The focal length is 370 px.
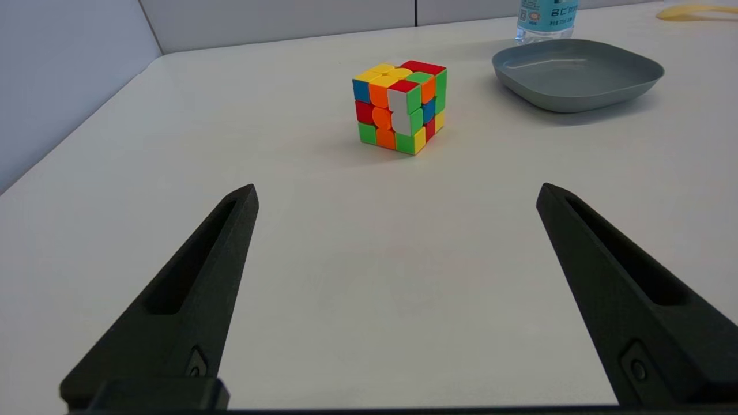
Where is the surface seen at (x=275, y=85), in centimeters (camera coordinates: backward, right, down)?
(-45.5, -12.2, -15.7)

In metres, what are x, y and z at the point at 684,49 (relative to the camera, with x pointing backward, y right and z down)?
(-0.426, 0.357, -0.188)

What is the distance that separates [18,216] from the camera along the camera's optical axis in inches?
11.71

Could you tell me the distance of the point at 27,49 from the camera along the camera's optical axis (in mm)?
365

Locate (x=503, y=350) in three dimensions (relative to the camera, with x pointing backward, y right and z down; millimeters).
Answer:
(-177, 62, 66)

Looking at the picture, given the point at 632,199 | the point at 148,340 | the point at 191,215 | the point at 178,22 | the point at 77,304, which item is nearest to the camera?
the point at 148,340

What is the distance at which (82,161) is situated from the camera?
35.5 cm

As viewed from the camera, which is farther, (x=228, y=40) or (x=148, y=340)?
(x=228, y=40)

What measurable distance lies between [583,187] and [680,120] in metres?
0.139

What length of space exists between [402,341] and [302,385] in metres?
0.052

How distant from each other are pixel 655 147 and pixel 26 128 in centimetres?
56.5

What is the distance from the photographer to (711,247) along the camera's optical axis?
0.694 feet

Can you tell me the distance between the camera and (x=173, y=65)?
1.778 ft

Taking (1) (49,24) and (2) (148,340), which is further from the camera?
(1) (49,24)

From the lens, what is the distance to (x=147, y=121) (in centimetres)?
40.7

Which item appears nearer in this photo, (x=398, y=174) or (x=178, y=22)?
(x=398, y=174)

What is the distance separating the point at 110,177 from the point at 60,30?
0.706 ft

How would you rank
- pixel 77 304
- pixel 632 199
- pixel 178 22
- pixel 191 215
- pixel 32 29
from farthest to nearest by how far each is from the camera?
1. pixel 178 22
2. pixel 32 29
3. pixel 191 215
4. pixel 632 199
5. pixel 77 304

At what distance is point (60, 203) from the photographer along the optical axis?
30.5 cm

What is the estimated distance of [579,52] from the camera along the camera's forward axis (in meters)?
0.412

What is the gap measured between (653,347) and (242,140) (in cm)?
35.1

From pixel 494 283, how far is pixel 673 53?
0.411m

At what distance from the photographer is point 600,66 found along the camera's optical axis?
0.393 m
